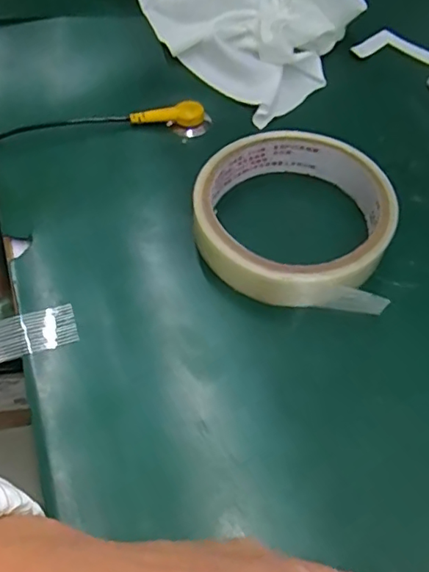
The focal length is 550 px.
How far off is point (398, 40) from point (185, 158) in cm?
17.1

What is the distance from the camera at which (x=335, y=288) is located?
0.238 m

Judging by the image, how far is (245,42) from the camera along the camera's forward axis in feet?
1.125

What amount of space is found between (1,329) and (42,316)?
0.018 metres

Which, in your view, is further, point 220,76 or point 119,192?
point 220,76

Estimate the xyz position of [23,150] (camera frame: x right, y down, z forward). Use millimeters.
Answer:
(-103, -72, 294)

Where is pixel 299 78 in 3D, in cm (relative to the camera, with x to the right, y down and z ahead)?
(5.0, -12.1, 32.9)

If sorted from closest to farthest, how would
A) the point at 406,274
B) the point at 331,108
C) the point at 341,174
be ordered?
1. the point at 406,274
2. the point at 341,174
3. the point at 331,108

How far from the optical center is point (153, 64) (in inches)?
12.94

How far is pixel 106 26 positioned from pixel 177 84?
0.186ft

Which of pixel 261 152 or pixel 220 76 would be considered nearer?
pixel 261 152

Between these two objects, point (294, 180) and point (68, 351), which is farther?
point (294, 180)

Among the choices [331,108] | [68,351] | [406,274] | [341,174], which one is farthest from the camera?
[331,108]

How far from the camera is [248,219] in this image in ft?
0.960

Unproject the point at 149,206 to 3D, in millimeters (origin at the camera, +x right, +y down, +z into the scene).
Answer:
(-33, -40, 277)

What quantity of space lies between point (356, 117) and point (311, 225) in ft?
0.244

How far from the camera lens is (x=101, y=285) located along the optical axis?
252 millimetres

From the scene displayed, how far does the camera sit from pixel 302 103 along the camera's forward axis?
1.061 feet

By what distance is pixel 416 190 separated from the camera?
28.9 cm

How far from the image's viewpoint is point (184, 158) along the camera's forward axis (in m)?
0.301

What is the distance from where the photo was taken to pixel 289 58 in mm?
334

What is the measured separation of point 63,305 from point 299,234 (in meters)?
0.131

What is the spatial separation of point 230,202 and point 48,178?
0.094 m
